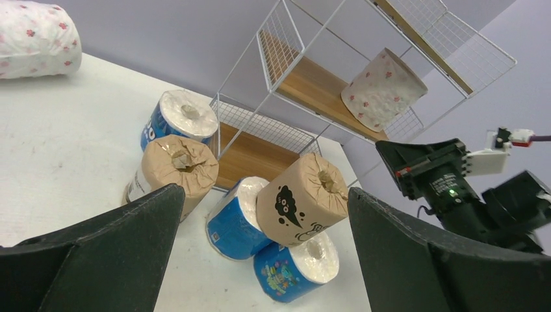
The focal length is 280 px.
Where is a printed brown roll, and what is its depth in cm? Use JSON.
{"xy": [303, 199], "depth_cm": 36.4}
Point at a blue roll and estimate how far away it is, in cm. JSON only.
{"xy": [238, 238], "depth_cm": 44.2}
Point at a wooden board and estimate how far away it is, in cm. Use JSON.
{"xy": [255, 158], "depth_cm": 67.2}
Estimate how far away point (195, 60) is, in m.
0.653
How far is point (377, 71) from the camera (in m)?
0.497
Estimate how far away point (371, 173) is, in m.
0.971
